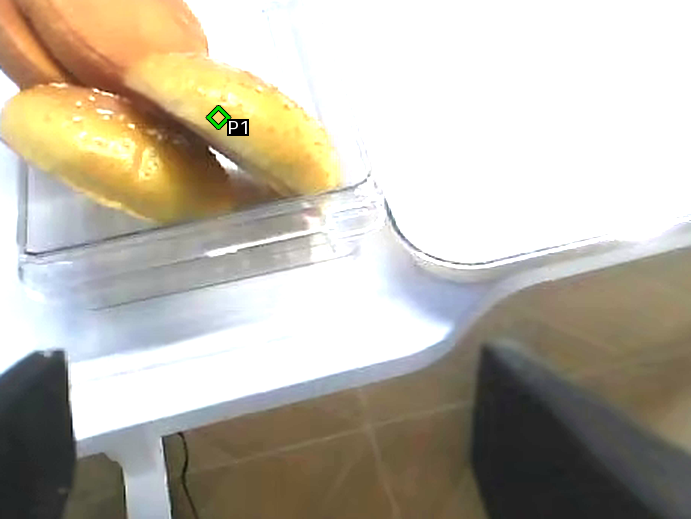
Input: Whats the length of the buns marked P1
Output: 0.082m.
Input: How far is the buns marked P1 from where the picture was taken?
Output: 0.252m.
